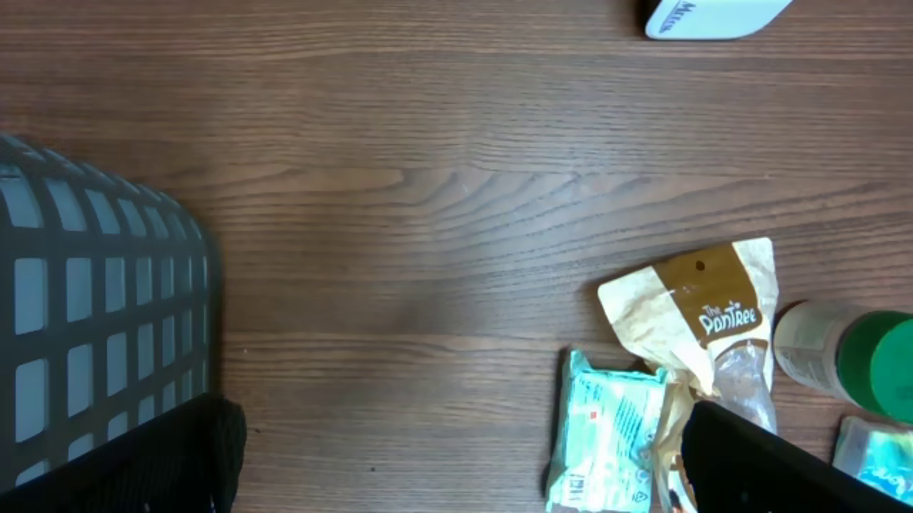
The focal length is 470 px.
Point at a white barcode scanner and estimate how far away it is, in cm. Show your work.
Pixel: (676, 22)
Edge pixels: (648, 19), (771, 19)
Apparent size = 771 - 648 = 123 px
Real size ≈ 8.5 cm
Distance from the camera = focal length × real size / apparent size = 470 × 8.5 / 123 = 32.5 cm
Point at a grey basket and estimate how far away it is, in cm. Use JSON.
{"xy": [109, 255], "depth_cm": 19.8}
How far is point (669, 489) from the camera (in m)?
0.298
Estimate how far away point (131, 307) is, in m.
0.214
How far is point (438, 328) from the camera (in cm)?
34.9
